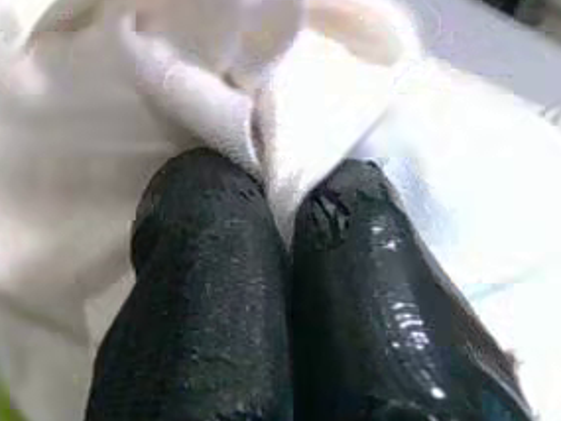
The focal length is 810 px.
When you look at this photo, can you tell me which of the two, pixel column 272, row 284 or pixel column 67, row 101, is positioned farther away from the camera that took it?
a. pixel column 272, row 284 b. pixel column 67, row 101
b

When you look at this photo, can you tell me which of the two, pixel column 119, row 6 or pixel column 252, row 162, is positioned farther away from the camera that took it?
a. pixel column 252, row 162 b. pixel column 119, row 6
b

When you look at this photo, can you tell me which of the two, pixel column 528, row 300 or pixel column 195, row 319, is positioned farther away from the camera that took it?
a. pixel column 195, row 319 b. pixel column 528, row 300
b

Could you work out the distance between pixel column 67, row 101 and pixel column 195, row 319?
a. 1.4 in b. 2.5 in c. 4.4 in d. 7.9 in
b

How far off is pixel column 252, row 162 from pixel column 180, row 30?
a. 4.8 in b. 1.2 in c. 2.4 in
b

how far away is pixel column 272, row 284 from pixel column 119, row 6
a. 4.7 in b. 1.2 in c. 2.4 in
c

What is the distance between the camera and pixel column 180, row 30?
a. 2.0 in b. 4.2 in
b

